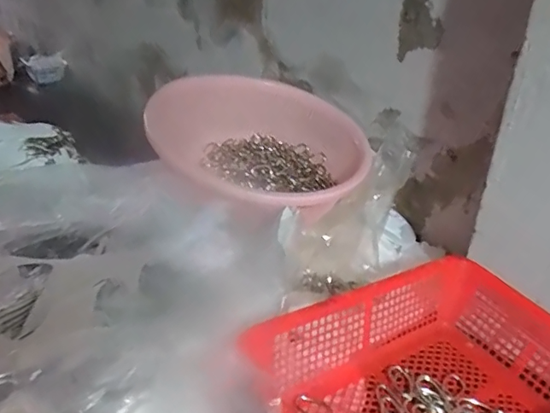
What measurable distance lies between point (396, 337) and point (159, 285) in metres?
0.242

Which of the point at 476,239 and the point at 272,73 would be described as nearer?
the point at 476,239

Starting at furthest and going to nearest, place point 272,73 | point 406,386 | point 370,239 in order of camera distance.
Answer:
1. point 272,73
2. point 370,239
3. point 406,386

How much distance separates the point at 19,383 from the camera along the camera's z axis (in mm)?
281

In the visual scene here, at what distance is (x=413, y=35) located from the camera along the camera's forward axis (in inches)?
25.37

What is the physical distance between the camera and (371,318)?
479 millimetres

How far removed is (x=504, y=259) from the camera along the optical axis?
0.510m

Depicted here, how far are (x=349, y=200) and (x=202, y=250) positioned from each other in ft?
0.714

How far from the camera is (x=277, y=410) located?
326 mm

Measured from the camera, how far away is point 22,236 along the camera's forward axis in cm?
53.5

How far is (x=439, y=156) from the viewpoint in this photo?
66.6cm

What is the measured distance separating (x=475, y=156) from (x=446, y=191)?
6.0 centimetres

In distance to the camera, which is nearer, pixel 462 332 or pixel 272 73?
pixel 462 332

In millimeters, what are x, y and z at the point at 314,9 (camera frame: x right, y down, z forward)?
(64, -319, 812)

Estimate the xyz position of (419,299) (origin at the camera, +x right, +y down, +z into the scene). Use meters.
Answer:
(0.147, 0.094, 0.511)

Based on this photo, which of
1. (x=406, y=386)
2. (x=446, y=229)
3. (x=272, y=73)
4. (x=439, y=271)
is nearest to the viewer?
(x=406, y=386)

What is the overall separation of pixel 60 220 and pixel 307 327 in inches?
11.84

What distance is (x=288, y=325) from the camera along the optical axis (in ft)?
1.367

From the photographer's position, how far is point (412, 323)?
0.517m

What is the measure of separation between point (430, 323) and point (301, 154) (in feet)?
1.025

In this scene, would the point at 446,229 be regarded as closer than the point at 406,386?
No

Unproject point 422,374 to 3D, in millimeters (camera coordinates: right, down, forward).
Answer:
(139, 158, 473)

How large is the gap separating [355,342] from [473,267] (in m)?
0.156
